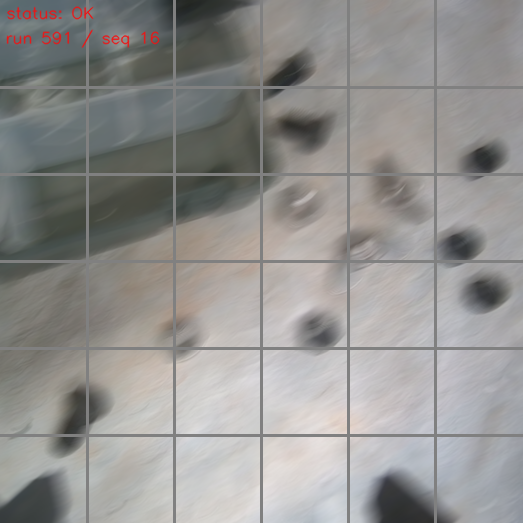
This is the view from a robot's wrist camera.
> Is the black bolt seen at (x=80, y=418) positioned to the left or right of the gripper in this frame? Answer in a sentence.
The side of the gripper that the black bolt seen at (x=80, y=418) is on is the left.
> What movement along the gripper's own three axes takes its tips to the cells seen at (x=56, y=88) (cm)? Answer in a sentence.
The displacement from the fingertips to the cells seen at (x=56, y=88) in the end-effector frame is 11.0 cm to the left, 9.2 cm up and 22.1 cm forward.
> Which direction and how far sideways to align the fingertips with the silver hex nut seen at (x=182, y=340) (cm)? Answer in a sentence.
The off-center distance of the silver hex nut seen at (x=182, y=340) from the gripper centerline is 2.2 cm to the left.
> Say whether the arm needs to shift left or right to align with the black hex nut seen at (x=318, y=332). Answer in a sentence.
Horizontally, the black hex nut seen at (x=318, y=332) is offset from the gripper to the right.
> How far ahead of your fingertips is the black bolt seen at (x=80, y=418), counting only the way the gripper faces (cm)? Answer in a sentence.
Depth-wise, along the approach, the black bolt seen at (x=80, y=418) lies in front of the fingers by 9.7 cm.
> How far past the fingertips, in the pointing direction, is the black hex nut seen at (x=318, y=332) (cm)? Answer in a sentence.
The axial distance from the jaws to the black hex nut seen at (x=318, y=332) is 15.5 cm.
